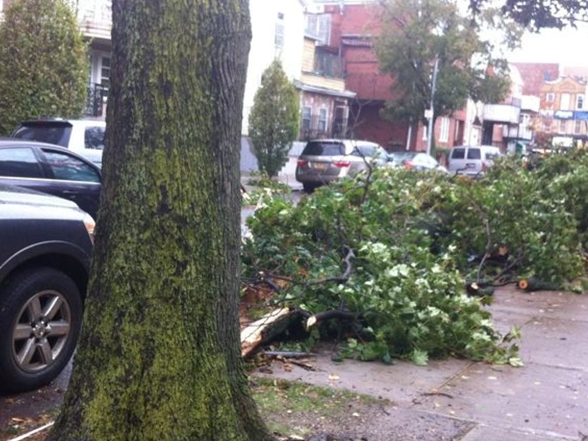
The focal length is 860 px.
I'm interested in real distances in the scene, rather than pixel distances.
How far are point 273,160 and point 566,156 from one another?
1768 cm

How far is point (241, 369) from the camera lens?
407cm

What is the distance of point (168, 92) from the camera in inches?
146

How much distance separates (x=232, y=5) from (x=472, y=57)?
4248cm

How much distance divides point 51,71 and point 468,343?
51.3 ft

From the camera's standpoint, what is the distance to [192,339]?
3738 millimetres

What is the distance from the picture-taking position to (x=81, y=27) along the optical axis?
2376cm

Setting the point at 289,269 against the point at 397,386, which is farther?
the point at 289,269

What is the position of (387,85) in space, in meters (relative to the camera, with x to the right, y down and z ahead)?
(5.47, -7.92, 50.58)

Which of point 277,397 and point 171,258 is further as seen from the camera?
point 277,397

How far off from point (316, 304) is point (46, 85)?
1474cm

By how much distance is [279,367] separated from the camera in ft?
21.1

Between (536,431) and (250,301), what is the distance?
11.2 ft

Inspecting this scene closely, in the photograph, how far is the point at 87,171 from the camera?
10.7m

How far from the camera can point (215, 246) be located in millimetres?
3821

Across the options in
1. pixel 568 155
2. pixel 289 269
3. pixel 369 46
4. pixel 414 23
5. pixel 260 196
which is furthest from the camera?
pixel 369 46

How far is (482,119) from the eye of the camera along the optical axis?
64684 millimetres

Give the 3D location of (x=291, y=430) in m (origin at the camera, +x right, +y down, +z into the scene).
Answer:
(-0.01, 1.17, 4.84)

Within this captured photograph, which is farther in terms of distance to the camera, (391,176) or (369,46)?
(369,46)

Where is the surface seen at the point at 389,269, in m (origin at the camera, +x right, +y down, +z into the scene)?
(0.84, 0.43, 7.59)

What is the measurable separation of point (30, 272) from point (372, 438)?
2.47 m

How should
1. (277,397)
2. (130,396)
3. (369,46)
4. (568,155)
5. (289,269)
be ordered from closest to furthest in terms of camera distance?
1. (130,396)
2. (277,397)
3. (289,269)
4. (568,155)
5. (369,46)

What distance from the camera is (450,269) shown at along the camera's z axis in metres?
9.62
